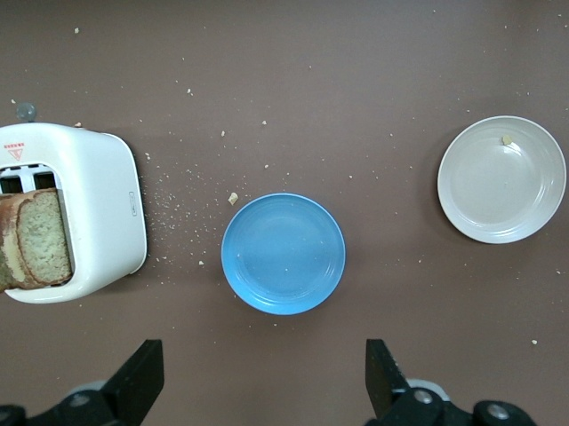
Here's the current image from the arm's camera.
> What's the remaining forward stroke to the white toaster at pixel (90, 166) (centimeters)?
The white toaster at pixel (90, 166) is 27.4 centimeters ahead.
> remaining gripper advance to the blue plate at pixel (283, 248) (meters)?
Looks like 0.400 meters.
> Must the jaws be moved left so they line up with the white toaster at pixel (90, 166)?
Yes.
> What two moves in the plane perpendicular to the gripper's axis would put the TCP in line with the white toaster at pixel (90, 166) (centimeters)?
The sideways and vertical offset from the gripper's axis to the white toaster at pixel (90, 166) is 23.8 centimeters left and 10.2 centimeters up.
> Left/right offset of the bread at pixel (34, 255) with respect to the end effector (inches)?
About 10.2 inches left.
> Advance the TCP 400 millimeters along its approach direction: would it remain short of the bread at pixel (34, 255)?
No.
